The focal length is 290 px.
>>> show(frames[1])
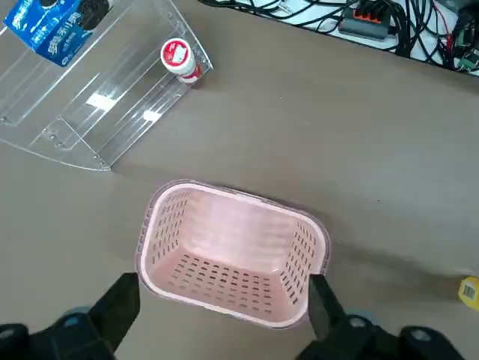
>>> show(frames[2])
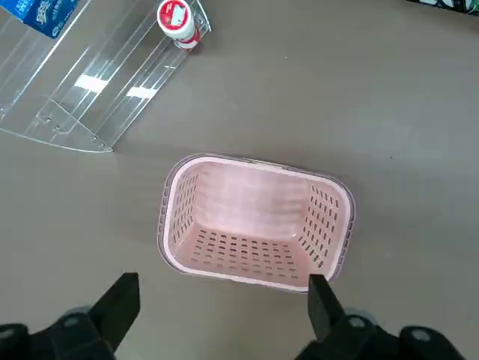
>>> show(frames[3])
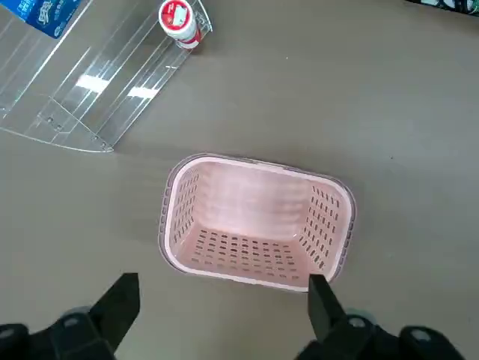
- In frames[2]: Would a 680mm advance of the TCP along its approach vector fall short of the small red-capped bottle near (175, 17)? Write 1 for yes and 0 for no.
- 0
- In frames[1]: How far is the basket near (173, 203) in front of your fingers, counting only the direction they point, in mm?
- about 378mm
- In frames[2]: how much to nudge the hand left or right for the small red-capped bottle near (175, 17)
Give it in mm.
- left by 98mm
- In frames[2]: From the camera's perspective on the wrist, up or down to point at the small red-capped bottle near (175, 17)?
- up
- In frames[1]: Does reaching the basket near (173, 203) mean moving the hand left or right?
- left
